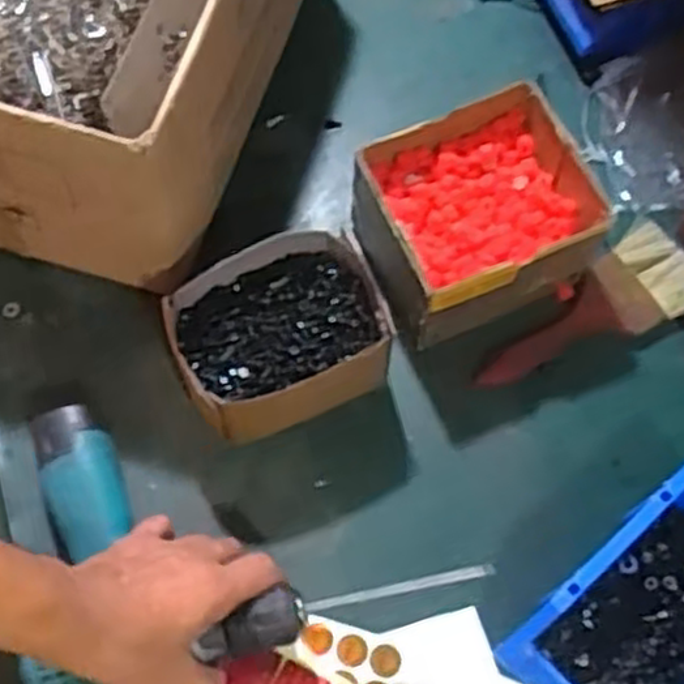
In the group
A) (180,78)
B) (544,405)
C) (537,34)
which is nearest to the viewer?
(180,78)

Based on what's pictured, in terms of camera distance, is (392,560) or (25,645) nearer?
(25,645)

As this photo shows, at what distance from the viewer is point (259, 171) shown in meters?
0.81

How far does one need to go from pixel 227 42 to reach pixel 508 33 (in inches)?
12.84

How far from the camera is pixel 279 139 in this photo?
0.81m

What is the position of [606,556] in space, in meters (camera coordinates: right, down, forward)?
(0.170, 0.138, 0.583)

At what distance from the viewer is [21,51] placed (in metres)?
0.71

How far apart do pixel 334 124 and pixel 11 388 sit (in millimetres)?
352

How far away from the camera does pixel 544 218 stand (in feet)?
2.28

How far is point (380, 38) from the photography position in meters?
0.86

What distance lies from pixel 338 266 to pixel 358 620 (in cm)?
25.4

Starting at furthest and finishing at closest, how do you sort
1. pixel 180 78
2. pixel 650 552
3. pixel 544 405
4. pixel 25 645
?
1. pixel 544 405
2. pixel 650 552
3. pixel 180 78
4. pixel 25 645

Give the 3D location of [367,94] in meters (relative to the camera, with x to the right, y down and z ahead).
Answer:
(0.023, -0.223, 0.830)

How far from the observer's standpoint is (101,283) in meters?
0.74

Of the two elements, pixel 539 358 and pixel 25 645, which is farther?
pixel 539 358

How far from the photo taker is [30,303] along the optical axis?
73.1 cm

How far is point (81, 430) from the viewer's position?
0.63 metres

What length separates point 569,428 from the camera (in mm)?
690

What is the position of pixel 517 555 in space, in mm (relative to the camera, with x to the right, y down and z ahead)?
(125, 152, 647)

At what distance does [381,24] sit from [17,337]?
1.449 ft

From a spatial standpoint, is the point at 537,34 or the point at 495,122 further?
the point at 537,34

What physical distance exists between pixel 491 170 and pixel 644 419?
223 millimetres

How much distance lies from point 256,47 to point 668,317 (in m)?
0.39
